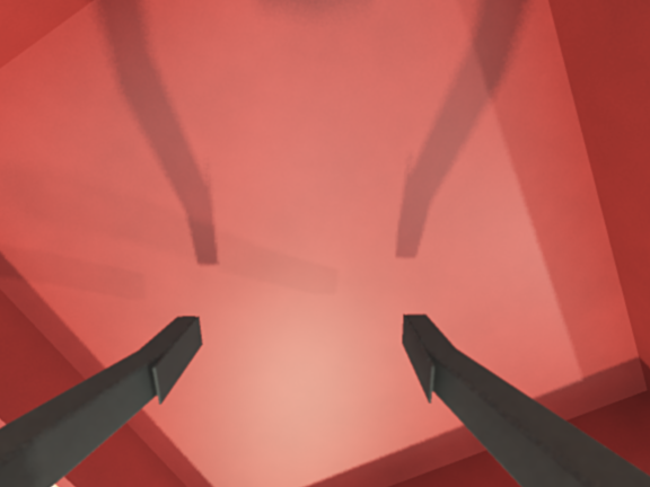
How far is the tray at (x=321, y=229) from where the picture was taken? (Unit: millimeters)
Looks like 146 millimeters.
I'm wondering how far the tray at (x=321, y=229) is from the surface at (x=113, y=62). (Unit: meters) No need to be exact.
~0.11 meters
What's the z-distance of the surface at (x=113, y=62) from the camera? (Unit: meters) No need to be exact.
About 0.12 meters from the camera.
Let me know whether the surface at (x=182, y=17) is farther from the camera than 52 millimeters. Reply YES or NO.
YES
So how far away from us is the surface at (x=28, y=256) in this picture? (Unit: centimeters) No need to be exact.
15 centimeters.
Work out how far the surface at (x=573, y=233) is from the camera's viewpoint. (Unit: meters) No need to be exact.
Maybe 0.15 meters.
